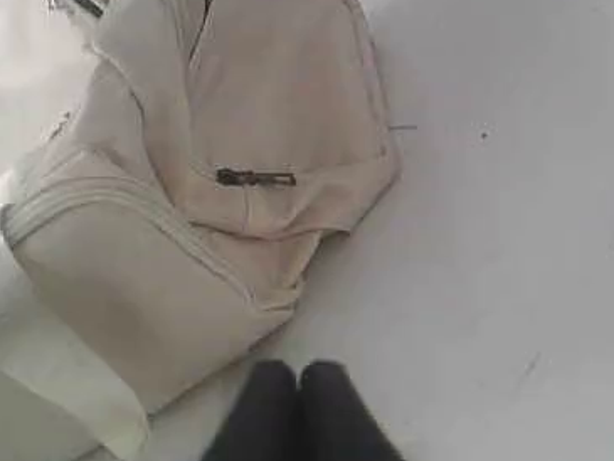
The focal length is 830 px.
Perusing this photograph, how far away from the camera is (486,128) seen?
0.390 meters

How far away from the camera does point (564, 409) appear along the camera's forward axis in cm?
26.7

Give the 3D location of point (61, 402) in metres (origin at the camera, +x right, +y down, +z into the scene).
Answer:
(-0.090, 0.063, 0.304)

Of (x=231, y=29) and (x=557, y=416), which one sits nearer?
(x=557, y=416)

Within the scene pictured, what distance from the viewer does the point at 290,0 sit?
1.413 feet

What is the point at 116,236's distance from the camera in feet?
0.936

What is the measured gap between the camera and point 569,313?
29.1cm

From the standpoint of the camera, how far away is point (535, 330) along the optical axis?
294mm

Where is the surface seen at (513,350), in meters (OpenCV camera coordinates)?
(0.072, 0.042, 0.294)

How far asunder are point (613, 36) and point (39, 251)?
0.269 metres

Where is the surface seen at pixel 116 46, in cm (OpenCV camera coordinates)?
(-7.0, -6.8, 30.3)

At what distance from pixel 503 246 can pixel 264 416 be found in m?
0.248

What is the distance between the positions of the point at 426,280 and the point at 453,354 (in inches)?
1.70

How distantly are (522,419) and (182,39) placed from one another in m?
0.185

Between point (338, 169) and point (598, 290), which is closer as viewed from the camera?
point (598, 290)

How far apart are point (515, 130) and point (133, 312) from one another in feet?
0.618

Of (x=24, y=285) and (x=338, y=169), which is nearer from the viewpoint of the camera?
(x=24, y=285)

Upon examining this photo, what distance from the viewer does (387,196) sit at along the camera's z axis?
1.316 feet

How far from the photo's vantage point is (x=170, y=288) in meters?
0.309

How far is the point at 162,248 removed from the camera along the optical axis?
297mm

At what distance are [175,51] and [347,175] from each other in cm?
11.8
